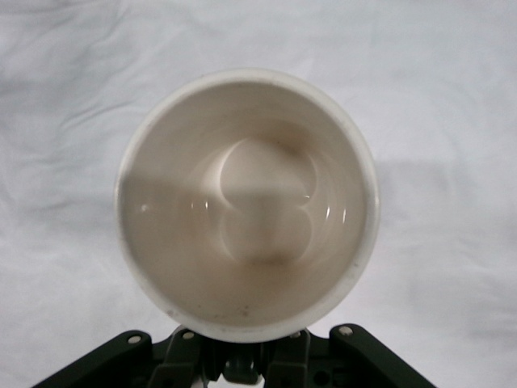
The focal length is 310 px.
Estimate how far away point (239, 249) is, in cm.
18.8
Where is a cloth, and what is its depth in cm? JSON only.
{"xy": [421, 72], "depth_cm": 26.3}
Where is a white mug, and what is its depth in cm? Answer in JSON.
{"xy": [246, 193], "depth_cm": 18.6}
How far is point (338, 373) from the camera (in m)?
0.095
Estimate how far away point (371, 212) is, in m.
0.107
